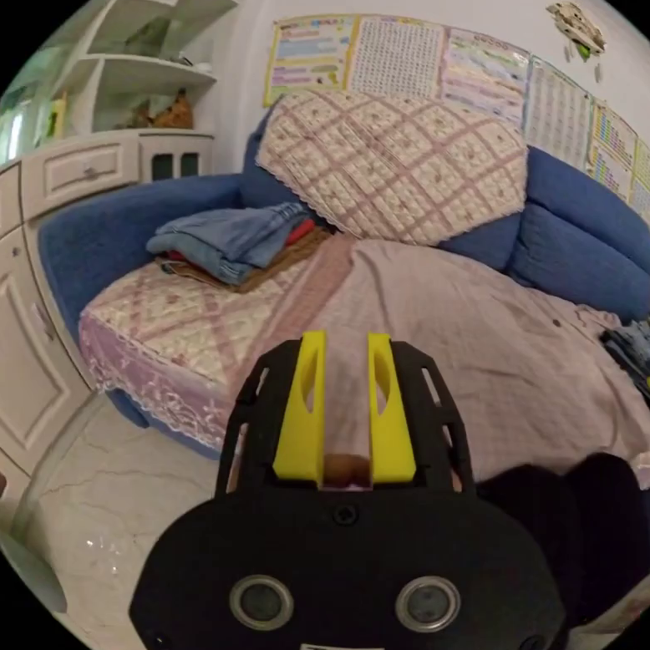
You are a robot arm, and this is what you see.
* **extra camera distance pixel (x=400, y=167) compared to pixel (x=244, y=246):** 14.1 cm
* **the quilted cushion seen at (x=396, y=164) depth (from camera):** 93.4 cm
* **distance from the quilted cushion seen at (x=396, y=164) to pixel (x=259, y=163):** 66.5 cm
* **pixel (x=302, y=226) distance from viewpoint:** 102.0 cm
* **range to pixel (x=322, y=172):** 102.1 cm
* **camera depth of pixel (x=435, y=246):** 103.4 cm
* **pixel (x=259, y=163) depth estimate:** 100.6 cm
